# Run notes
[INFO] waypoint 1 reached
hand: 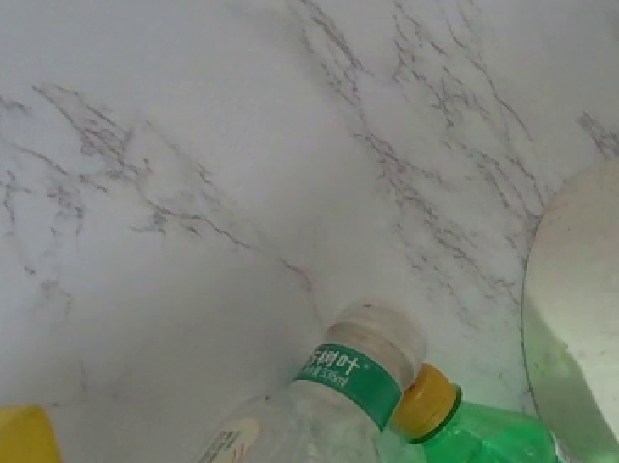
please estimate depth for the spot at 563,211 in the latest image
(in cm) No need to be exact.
around 36cm
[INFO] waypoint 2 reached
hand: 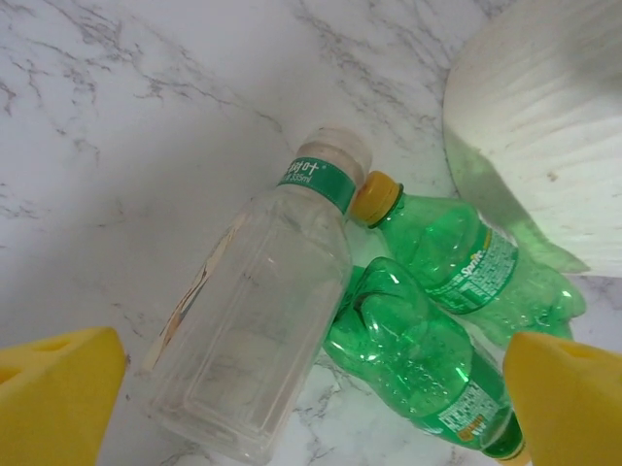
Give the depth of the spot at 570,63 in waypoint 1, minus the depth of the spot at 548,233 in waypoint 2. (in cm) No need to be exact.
17cm
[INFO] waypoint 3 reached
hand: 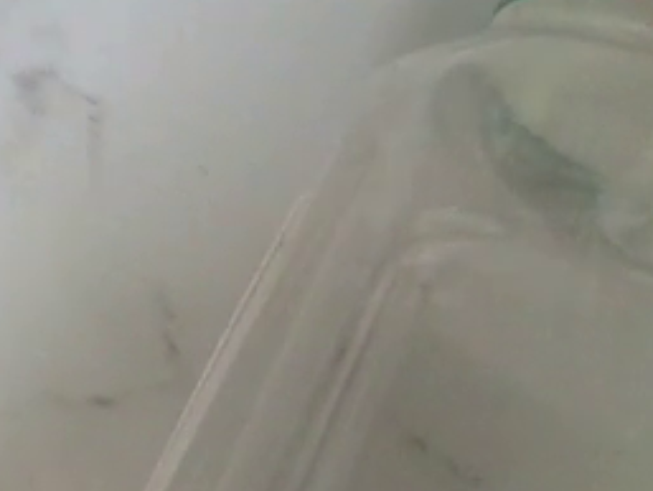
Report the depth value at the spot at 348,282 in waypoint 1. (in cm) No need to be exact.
around 30cm
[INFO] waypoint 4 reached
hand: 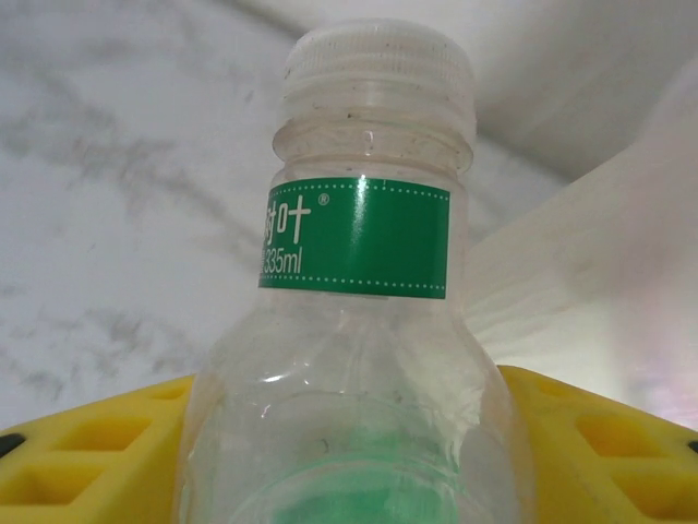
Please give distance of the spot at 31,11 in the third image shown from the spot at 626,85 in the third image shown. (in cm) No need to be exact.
around 8cm
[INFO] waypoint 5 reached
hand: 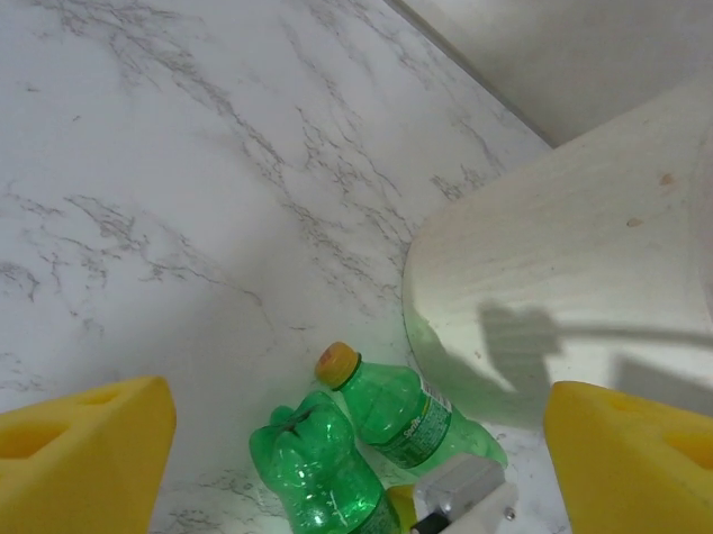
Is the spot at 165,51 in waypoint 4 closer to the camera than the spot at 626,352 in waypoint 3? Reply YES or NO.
NO
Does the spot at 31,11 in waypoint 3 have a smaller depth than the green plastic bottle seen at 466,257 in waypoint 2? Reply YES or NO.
YES
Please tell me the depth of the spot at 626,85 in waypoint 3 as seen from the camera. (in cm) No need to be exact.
around 9cm
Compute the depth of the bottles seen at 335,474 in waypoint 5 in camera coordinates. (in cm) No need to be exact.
around 26cm
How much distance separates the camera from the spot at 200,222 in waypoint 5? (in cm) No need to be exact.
around 29cm
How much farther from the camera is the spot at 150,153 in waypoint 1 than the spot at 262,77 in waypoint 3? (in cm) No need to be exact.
14cm
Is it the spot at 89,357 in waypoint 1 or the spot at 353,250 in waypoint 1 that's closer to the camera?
the spot at 89,357 in waypoint 1
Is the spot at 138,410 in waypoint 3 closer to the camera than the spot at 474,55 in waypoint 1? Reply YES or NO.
YES
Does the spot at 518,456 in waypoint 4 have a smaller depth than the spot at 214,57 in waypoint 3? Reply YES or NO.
YES
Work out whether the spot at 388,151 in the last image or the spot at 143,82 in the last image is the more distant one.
the spot at 388,151 in the last image
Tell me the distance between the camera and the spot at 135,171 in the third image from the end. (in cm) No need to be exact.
around 13cm
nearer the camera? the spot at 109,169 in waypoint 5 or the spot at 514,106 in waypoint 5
the spot at 109,169 in waypoint 5
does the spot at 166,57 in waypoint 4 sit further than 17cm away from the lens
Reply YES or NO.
YES
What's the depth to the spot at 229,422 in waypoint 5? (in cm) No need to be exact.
around 28cm
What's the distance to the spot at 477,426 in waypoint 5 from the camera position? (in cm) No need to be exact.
around 33cm
